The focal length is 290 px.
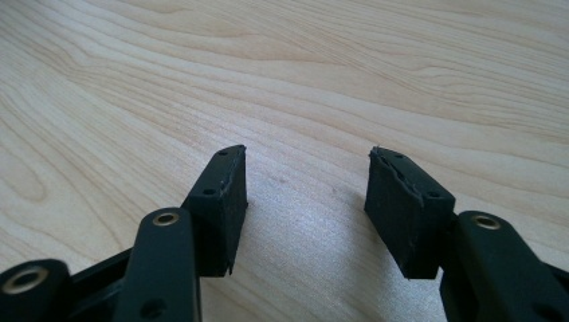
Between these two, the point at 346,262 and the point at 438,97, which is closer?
the point at 346,262

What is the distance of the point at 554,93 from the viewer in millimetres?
144

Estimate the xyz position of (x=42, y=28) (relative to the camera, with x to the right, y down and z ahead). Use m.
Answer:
(-0.143, -0.079, 0.171)

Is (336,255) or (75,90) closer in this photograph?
(336,255)

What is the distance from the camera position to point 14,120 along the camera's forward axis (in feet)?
0.429

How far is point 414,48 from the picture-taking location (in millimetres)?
163

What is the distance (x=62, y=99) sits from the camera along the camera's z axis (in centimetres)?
13.8

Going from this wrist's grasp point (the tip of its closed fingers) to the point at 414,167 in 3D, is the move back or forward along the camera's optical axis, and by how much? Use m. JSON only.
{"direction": "back", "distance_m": 0.032}

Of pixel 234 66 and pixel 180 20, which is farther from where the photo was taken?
pixel 180 20

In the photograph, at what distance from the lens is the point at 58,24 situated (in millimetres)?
174

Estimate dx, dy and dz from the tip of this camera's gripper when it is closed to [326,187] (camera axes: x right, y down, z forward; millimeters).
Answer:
(8, 2, 1)

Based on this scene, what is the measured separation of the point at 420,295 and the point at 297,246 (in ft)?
0.137

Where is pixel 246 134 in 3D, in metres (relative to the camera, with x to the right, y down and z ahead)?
(-0.016, -0.012, 0.127)

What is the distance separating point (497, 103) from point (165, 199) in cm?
15.6

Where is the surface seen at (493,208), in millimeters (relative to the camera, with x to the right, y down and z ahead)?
(79, 18, 108)

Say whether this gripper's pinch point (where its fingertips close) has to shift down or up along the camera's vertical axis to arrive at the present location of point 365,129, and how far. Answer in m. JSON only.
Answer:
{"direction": "up", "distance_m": 0.023}

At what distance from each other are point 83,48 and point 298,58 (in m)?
0.120

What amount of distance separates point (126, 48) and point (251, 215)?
4.91 inches

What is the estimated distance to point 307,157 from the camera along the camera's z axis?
0.396 feet

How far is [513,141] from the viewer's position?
0.415ft

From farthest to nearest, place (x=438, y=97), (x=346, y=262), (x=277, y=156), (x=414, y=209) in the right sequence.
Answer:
(x=438, y=97) > (x=277, y=156) > (x=346, y=262) > (x=414, y=209)

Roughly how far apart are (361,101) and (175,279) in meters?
0.116

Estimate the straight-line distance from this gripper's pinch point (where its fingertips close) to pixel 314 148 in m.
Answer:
0.018

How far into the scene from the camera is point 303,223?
10.4cm

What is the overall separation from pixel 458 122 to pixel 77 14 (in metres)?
0.227

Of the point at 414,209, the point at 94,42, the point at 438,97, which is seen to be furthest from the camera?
the point at 94,42

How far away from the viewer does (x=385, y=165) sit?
83 mm
